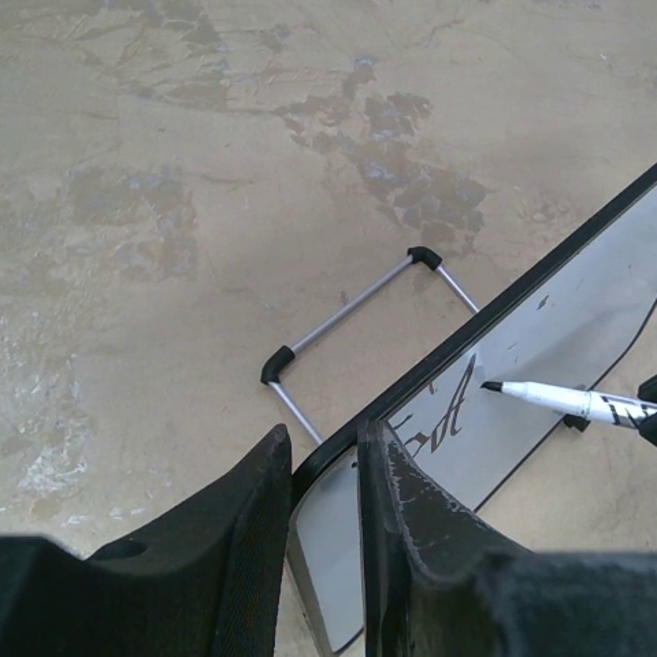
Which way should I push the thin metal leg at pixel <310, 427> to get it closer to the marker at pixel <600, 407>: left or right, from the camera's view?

Right

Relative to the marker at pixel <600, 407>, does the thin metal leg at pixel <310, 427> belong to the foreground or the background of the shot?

The background

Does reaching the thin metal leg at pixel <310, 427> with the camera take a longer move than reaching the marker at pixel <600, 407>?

Yes

